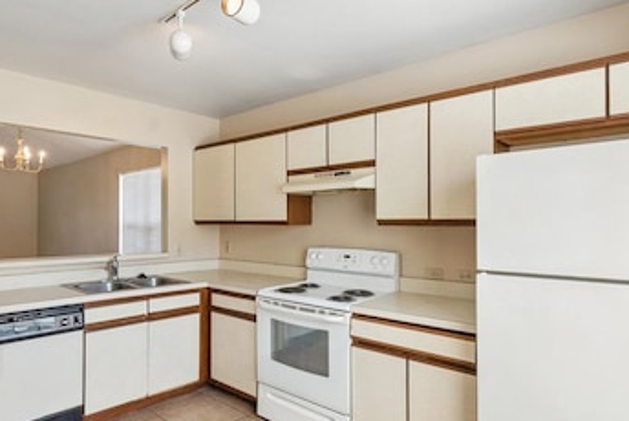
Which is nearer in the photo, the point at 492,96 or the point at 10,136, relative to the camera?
the point at 492,96

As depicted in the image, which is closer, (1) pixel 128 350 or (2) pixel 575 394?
(2) pixel 575 394

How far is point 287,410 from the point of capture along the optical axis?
272 cm

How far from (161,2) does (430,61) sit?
1.76m

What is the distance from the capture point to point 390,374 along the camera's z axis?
7.68 ft

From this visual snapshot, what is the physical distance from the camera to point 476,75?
8.98 feet

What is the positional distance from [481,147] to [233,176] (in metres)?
2.02

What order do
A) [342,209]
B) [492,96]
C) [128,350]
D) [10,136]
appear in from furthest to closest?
[10,136]
[342,209]
[128,350]
[492,96]

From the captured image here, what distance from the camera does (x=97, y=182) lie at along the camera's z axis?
16.6 ft

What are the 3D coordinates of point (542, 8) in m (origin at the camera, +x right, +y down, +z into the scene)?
(1.10, -1.00, 2.30)

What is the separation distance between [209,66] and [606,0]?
2188mm

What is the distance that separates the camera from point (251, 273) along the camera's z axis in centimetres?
388

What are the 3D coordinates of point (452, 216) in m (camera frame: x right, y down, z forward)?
(0.72, 0.04, 2.45)

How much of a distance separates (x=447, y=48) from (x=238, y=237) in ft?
7.75

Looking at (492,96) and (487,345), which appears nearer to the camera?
(487,345)

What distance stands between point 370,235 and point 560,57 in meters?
1.51

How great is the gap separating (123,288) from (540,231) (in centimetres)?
273

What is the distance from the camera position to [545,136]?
2.33m

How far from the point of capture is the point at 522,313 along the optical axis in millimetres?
1836

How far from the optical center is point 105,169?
4953 mm

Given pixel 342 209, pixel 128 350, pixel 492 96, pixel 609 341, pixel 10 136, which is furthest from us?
pixel 10 136

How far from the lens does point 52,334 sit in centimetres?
235

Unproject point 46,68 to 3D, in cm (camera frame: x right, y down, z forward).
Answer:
(-187, -98, 273)
